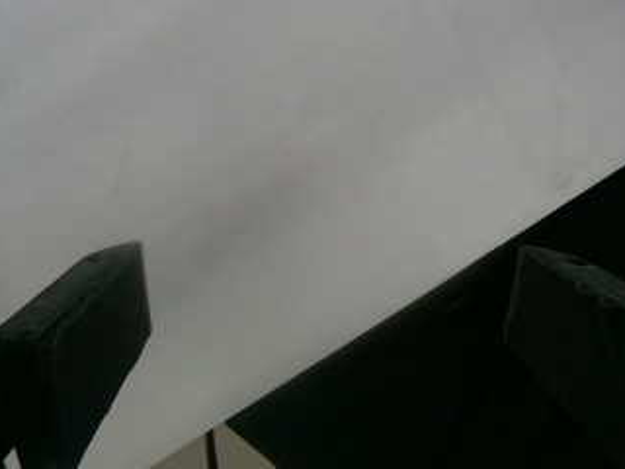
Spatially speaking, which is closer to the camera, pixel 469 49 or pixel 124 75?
pixel 124 75

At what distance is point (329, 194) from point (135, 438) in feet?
0.470

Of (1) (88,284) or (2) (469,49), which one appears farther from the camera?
(2) (469,49)

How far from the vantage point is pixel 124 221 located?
168 millimetres

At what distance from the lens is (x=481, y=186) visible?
19.7 cm

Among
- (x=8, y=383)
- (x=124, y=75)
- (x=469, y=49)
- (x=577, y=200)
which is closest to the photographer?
(x=8, y=383)

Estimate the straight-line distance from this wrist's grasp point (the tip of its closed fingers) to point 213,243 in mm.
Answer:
79

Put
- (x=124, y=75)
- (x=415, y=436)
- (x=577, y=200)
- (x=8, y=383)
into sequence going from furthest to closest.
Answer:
(x=415, y=436) > (x=577, y=200) > (x=124, y=75) > (x=8, y=383)

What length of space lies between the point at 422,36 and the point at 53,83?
0.147m

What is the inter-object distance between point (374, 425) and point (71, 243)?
0.223 meters

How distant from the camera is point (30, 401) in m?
0.059

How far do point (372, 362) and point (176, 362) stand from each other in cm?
13.3

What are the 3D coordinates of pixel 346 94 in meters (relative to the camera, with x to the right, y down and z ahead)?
(0.014, -0.058, 0.176)

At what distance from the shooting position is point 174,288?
0.179 metres

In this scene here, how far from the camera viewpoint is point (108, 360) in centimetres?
7.7

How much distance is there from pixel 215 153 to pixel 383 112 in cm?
7.2

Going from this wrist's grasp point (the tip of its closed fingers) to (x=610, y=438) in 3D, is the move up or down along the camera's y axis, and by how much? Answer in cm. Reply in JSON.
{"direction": "down", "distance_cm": 2.6}

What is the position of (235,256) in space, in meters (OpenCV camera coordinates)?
(-0.034, 0.010, 0.181)

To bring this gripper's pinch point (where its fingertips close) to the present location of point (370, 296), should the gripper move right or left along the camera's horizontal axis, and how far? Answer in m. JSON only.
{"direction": "right", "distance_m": 0.024}

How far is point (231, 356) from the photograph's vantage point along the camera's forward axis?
191 mm

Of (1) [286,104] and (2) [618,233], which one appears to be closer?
(1) [286,104]

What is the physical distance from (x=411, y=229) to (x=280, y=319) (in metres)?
0.072

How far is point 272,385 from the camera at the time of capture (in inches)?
7.78

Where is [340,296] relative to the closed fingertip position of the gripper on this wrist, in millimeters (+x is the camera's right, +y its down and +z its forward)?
(10, 21, 82)

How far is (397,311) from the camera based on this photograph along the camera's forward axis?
202 mm

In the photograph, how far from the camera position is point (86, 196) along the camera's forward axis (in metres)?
0.163

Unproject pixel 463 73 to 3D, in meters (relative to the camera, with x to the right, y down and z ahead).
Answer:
(0.064, -0.068, 0.184)
